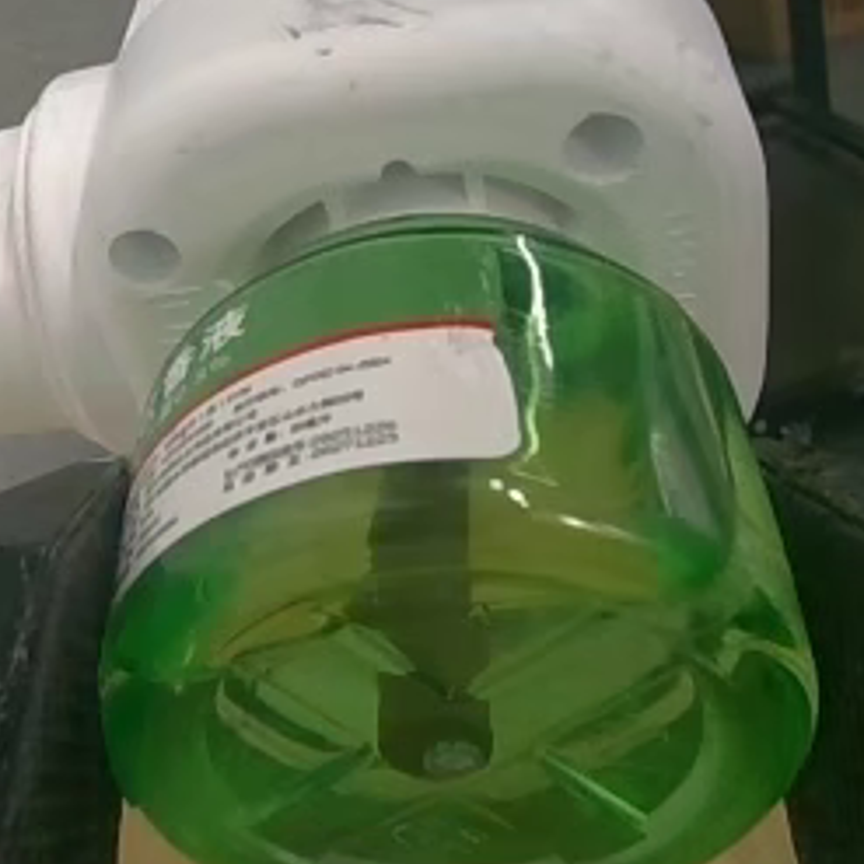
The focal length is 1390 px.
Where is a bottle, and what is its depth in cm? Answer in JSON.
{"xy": [456, 659], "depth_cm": 7.6}
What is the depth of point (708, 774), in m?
0.080
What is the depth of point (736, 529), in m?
0.074
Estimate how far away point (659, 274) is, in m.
0.104
